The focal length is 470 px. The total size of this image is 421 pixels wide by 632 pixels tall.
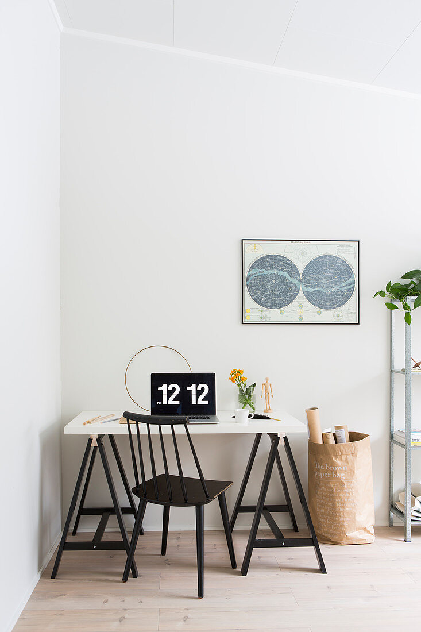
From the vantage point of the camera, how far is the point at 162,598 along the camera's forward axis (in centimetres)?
210

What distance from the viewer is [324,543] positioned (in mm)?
2643

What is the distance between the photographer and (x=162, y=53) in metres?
2.86

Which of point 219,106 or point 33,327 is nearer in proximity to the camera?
point 33,327

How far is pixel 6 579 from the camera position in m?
1.85

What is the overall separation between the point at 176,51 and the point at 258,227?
1.18 metres

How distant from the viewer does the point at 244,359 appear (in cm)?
286

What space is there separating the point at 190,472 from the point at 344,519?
911 mm

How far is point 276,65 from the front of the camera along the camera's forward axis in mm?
2873

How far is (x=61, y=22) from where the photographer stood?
2740mm

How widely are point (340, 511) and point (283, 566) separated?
0.44 metres

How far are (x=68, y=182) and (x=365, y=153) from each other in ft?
6.06

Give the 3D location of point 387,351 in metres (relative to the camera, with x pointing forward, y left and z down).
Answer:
(2.93, -1.11, 0.22)

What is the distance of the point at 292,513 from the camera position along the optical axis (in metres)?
2.76

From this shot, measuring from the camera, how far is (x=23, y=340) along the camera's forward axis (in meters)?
2.12

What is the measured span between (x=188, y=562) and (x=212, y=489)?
47 cm

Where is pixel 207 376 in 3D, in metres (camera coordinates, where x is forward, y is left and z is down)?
(2.58, 0.02, 0.33)

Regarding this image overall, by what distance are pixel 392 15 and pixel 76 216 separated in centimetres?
200

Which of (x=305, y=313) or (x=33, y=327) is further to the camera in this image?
(x=305, y=313)

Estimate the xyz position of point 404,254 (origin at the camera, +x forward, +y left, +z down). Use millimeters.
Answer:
(2949, -1219, -389)

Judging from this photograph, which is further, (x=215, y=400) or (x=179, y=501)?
(x=215, y=400)
